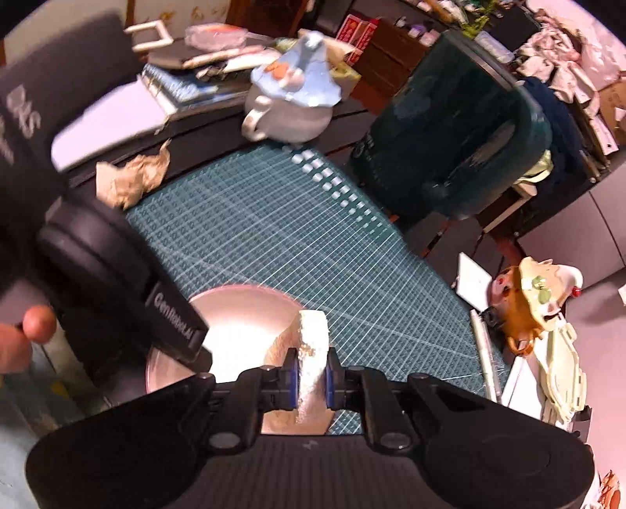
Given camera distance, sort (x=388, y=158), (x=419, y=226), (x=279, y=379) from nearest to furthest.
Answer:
1. (x=279, y=379)
2. (x=388, y=158)
3. (x=419, y=226)

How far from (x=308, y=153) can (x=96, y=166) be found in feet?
0.85

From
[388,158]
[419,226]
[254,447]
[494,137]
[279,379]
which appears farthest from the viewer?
[419,226]

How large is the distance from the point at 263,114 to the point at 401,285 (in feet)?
0.78

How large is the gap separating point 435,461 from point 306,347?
0.08m

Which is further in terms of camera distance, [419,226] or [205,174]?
[419,226]

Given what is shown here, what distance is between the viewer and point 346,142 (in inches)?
15.21

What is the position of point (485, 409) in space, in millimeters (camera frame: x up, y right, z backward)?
(-31, 45, -60)

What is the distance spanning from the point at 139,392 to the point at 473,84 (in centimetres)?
39.5

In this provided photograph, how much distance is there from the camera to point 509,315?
31.6cm

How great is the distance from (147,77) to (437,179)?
41.5 centimetres

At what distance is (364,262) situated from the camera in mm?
305

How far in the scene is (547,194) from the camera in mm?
924

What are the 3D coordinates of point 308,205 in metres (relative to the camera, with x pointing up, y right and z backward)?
(0.088, -0.003, -0.306)

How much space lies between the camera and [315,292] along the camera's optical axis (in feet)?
0.88

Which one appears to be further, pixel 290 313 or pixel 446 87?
pixel 446 87

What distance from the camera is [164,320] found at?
0.10 meters

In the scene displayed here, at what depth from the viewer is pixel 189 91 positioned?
0.28 m

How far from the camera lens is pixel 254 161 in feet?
1.00

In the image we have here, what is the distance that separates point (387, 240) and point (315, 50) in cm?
23.3

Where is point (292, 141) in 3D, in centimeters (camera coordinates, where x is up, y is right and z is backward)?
(17.7, -2.2, -32.3)

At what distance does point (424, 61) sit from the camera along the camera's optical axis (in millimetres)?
224

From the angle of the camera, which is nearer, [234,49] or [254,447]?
[254,447]
